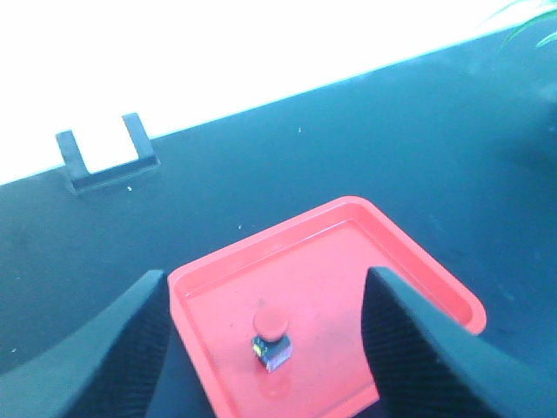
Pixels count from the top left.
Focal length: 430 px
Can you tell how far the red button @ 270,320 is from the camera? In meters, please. 0.447 m
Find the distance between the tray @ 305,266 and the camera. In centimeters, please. 59.2 cm
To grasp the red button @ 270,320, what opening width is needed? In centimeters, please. 3.5 cm
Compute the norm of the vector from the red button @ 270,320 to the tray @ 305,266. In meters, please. 0.156 m
